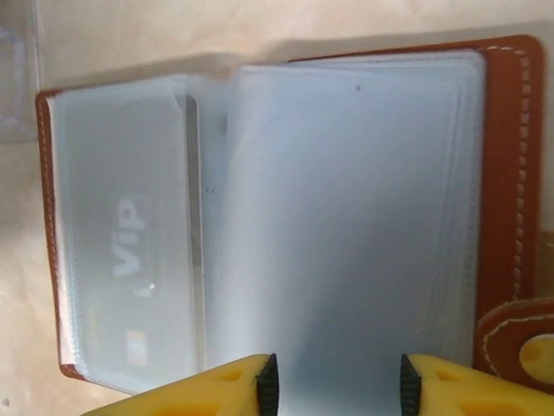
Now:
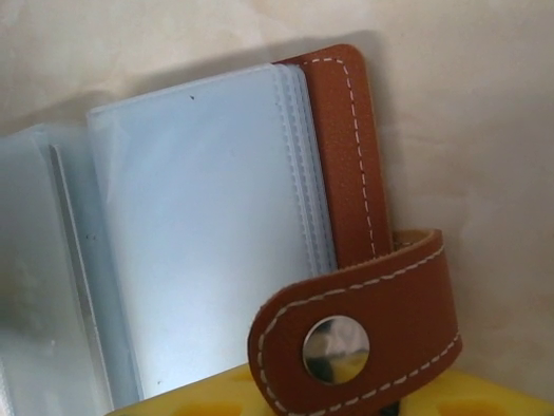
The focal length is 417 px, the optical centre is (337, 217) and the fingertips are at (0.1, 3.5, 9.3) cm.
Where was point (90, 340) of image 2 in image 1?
[195, 291]
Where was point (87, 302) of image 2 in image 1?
[199, 253]
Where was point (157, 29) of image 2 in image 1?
out of view
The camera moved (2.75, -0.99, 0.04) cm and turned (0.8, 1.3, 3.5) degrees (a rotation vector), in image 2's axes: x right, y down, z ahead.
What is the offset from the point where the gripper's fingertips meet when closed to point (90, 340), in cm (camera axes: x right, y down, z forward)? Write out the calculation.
Match in image 1: (195, 291)
Lens distortion: small
Corrected for the turn = (195, 291) rotated by (-0.8, -1.3, -3.5) degrees = (189, 307)
Shift in x = 189 − 90 = 99 px
Pixels from centre = 189 − 337 = -148 px
Depth = (focal length × move right − pixels from centre × move ahead) ÷ shift = (417 × 2.75 − (-148) × 0.04) ÷ 99 = (1146.75 − (-5.92)) ÷ 99 = 1152.67 ÷ 99 = 11.6 cm
Right of the camera = (x − centre x) × depth ÷ focal length = (90 − 337) × 11.6 ÷ 417 = -6.9 cm
Down from the camera = (y − centre y) × depth ÷ focal length = (340 − 217) × 11.6 ÷ 417 = 3.4 cm
Offset = (right, down, depth) − fingertips = (-6.9, 3.4, 11.6) − (0.1, 3.5, 9.3) = (-7.0, -0.1, 2.3) cm
Between the fingers? no
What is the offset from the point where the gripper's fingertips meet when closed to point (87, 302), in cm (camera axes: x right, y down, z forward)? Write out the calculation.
Match in image 1: (199, 253)
Lens distortion: small
Corrected for the turn = (199, 253) rotated by (-0.8, -1.3, -3.5) degrees = (191, 268)
Shift in x = 191 − 87 = 104 px
Pixels from centre = 191 − 337 = -146 px
Depth = (focal length × move right − pixels from centre × move ahead) ÷ shift = (417 × 2.75 − (-146) × 0.04) ÷ 104 = (1146.75 − (-5.84)) ÷ 104 = 1152.59 ÷ 104 = 11.1 cm
Right of the camera = (x − centre x) × depth ÷ focal length = (87 − 337) × 11.1 ÷ 417 = -6.7 cm
Down from the camera = (y − centre y) × depth ÷ focal length = (302 − 217) × 11.1 ÷ 417 = 2.3 cm
Offset = (right, down, depth) − fingertips = (-6.7, 2.3, 11.1) − (0.1, 3.5, 9.3) = (-6.8, -1.2, 1.8) cm
Between the fingers? no
